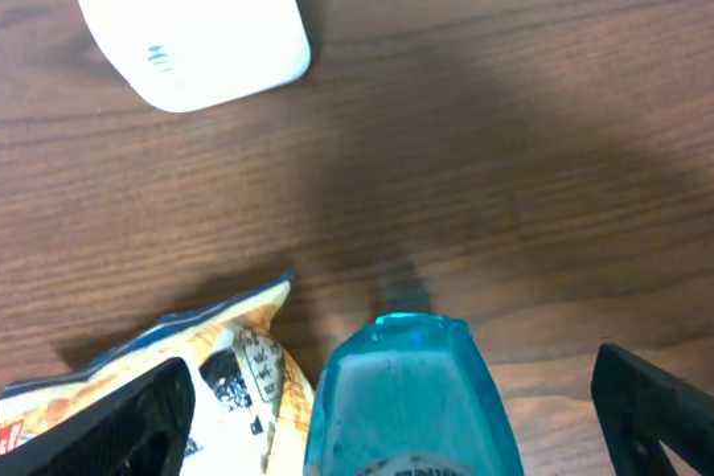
Input: In this image, how far are the gripper's fingertips from the packet @ [246, 440] (centimeters)? Roughly is fine. Write numbers in words.
Output: Seven centimetres
